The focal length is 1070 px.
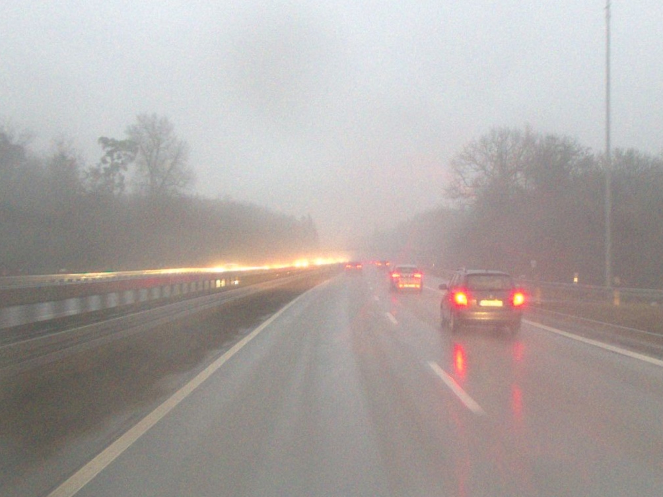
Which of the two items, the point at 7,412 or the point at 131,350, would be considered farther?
the point at 131,350

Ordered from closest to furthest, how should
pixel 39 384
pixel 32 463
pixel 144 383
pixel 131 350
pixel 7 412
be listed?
pixel 32 463 < pixel 7 412 < pixel 39 384 < pixel 144 383 < pixel 131 350

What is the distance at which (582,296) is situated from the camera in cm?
5262

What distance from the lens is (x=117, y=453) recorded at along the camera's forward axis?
28.2 ft

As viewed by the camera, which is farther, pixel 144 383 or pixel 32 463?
pixel 144 383

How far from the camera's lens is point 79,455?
28.6ft

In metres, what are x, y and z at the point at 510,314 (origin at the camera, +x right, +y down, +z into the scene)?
(3.91, 1.38, 23.24)

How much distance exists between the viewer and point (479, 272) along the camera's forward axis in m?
23.5

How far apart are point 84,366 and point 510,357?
35.8 feet

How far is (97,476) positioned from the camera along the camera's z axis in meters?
7.77

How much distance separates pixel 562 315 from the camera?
2316 cm

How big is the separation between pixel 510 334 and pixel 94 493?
16.9m

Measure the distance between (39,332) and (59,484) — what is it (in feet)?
17.3

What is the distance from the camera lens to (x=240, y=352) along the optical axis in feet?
62.0

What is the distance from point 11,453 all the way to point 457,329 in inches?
627

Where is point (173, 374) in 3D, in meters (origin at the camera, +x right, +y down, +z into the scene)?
(-2.20, 1.68, 14.87)

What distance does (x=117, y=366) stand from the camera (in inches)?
602

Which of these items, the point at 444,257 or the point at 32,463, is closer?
the point at 32,463

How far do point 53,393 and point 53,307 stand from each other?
5.62ft

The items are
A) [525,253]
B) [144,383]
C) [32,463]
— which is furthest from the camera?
[525,253]

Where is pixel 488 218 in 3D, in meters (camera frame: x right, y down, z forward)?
(3.44, -0.62, 23.37)

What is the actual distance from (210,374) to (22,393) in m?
2.77

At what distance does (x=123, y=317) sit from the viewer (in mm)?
17663
